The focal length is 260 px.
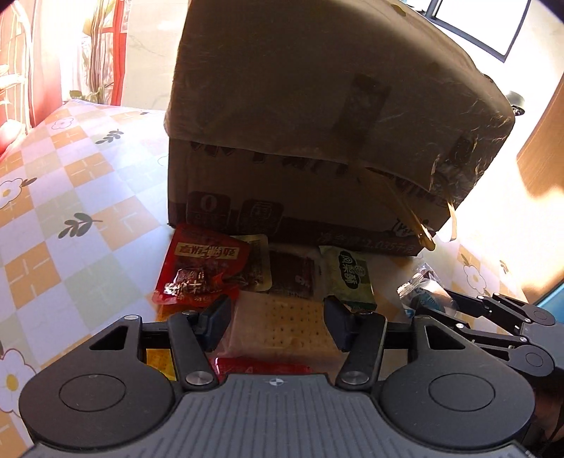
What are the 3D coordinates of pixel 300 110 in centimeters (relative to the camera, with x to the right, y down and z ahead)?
(1.5, -8.1, 15.3)

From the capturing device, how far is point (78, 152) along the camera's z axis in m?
0.265

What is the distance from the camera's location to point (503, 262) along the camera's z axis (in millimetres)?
378

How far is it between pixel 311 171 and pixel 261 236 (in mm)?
79

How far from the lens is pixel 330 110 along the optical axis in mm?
154

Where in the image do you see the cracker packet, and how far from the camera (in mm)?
[282, 324], 184 mm

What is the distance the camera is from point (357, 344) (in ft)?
0.253

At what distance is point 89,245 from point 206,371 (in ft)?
0.663

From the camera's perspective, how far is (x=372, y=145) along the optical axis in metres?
0.176

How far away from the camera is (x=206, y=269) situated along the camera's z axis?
0.205 meters

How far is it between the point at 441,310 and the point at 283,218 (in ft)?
0.571

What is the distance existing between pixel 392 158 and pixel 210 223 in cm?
16.1

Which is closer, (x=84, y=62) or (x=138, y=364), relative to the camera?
(x=138, y=364)

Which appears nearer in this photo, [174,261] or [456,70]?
[456,70]

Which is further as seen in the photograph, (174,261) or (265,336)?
(174,261)

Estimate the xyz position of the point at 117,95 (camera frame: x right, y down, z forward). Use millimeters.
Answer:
(-552, -495, 692)

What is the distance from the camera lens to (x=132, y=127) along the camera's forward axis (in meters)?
0.330

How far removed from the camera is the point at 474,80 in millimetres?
122
